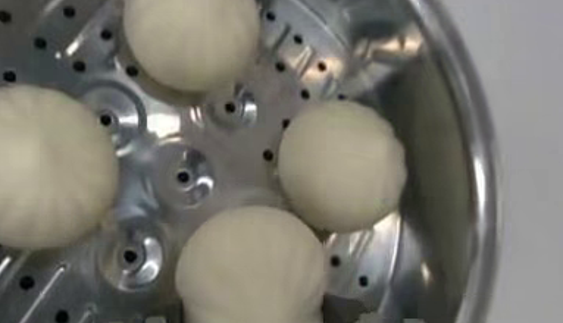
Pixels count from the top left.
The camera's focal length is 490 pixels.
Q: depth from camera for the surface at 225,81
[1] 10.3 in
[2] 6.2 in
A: 1
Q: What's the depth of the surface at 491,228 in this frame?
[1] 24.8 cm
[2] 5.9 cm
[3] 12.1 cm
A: 1
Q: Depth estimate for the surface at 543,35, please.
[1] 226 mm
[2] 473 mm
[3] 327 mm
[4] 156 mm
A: 2
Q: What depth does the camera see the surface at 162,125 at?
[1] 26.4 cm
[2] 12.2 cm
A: 1
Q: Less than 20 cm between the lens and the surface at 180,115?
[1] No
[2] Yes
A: 1
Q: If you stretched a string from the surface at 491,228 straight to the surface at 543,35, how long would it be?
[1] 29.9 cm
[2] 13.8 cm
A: 1
